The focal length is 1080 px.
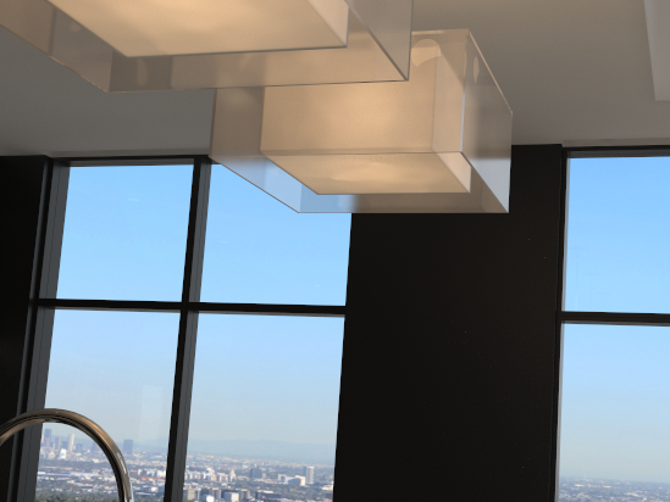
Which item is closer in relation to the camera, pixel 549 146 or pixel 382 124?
pixel 382 124

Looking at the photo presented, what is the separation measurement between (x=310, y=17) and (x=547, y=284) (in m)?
2.94

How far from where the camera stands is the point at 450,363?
14.4ft

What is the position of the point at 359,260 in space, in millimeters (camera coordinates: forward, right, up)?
(4608, 105, -40)

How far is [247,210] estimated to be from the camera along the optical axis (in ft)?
16.2

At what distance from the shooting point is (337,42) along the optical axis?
166 cm

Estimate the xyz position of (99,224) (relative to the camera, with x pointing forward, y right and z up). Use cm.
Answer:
(517, -112, 12)

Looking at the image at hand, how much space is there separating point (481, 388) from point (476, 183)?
6.09 feet

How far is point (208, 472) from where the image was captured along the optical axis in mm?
4755

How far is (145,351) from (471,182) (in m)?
2.69

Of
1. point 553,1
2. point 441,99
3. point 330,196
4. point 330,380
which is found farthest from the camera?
point 330,380

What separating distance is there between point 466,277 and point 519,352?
15.1 inches

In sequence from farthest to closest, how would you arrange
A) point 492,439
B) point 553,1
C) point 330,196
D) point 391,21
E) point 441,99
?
point 492,439 > point 553,1 > point 330,196 > point 441,99 > point 391,21

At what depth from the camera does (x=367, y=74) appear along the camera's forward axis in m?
1.74

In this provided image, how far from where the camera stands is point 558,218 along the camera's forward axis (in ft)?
14.3

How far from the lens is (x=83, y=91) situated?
419cm

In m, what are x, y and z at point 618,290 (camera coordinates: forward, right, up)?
(4.34, 1.15, -0.16)

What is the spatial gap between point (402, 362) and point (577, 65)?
4.97ft

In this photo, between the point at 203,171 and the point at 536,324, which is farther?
the point at 203,171

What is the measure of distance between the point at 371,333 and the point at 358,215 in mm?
519

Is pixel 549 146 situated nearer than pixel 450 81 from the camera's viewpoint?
No

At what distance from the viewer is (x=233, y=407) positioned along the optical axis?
4.77 m

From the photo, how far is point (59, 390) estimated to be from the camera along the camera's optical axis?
507 cm
